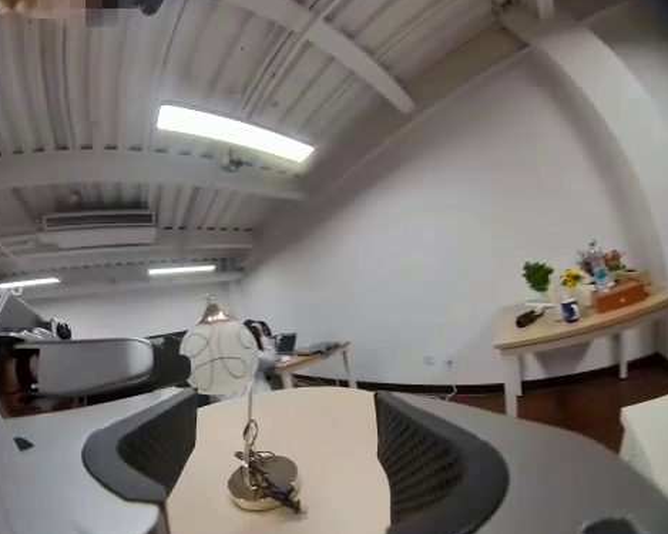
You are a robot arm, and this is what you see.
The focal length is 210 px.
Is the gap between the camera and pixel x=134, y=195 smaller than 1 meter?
No.

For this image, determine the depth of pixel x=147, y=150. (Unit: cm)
Around 148.5 centimeters.

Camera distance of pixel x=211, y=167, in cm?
Around 201.5 centimeters.

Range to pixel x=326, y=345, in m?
Around 1.790 meters.

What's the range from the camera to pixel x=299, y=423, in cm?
Around 61.1 centimeters.

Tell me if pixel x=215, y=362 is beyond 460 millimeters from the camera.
No.

